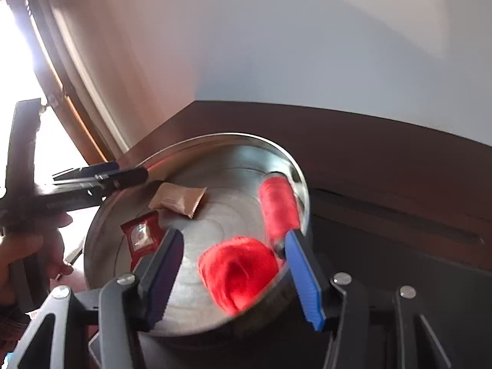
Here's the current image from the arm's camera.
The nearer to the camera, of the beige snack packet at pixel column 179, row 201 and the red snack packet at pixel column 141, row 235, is the red snack packet.
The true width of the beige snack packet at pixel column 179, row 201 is 35 mm.
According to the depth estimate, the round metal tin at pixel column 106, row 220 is 252 mm from the camera.
